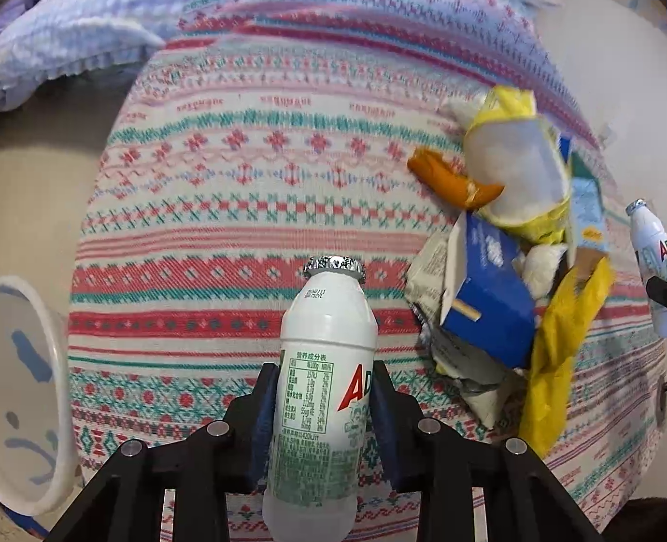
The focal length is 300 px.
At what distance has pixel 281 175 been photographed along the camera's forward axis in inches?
7.30

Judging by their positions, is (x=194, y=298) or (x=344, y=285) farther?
(x=194, y=298)

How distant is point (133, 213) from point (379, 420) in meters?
0.187

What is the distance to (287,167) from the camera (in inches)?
7.38

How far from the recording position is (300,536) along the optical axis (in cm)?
8.0

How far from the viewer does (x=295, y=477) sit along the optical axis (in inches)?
3.43

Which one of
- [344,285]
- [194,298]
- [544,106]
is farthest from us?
[544,106]

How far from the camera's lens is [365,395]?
0.332 ft

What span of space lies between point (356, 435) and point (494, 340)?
0.350ft

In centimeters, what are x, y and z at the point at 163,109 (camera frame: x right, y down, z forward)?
(-13.2, -13.1, 18.1)

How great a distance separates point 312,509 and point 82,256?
7.87 inches

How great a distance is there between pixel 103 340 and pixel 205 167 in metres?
0.129

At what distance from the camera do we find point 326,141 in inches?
7.78

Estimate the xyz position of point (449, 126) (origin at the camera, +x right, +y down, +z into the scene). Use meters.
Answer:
(0.103, -0.130, 0.229)

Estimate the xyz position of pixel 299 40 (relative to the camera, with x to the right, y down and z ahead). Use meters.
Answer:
(-0.032, -0.236, 0.234)

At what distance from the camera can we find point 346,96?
0.209 metres

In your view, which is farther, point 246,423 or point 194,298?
point 194,298

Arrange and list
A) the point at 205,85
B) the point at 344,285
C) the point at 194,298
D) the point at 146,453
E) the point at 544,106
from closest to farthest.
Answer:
the point at 146,453 → the point at 344,285 → the point at 194,298 → the point at 205,85 → the point at 544,106

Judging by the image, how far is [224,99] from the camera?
188 millimetres

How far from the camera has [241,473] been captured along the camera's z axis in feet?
0.194

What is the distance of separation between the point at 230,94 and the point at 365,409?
0.228 metres

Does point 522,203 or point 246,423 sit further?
point 522,203
